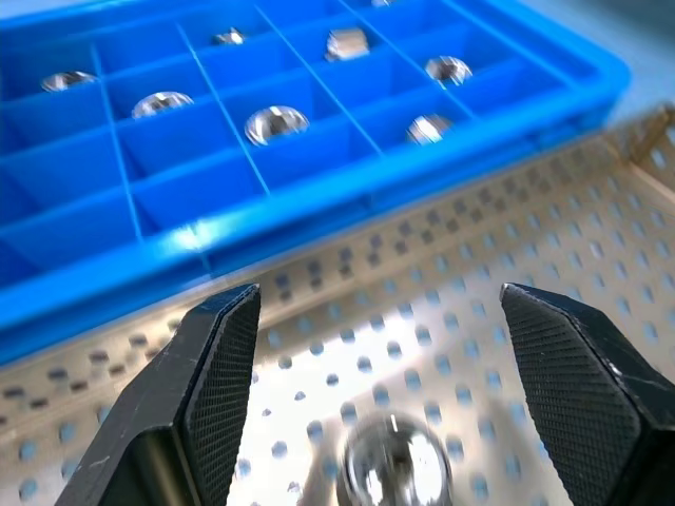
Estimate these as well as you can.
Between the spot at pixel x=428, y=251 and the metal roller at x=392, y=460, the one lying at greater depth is the spot at pixel x=428, y=251.
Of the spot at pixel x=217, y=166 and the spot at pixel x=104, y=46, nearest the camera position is the spot at pixel x=217, y=166.
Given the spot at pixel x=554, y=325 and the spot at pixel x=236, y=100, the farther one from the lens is the spot at pixel x=236, y=100.
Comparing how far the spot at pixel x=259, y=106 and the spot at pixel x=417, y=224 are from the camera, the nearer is the spot at pixel x=417, y=224.
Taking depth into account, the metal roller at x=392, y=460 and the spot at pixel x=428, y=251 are 4.2 inches apart.
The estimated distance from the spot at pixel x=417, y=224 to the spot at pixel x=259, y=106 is 4.6 inches.
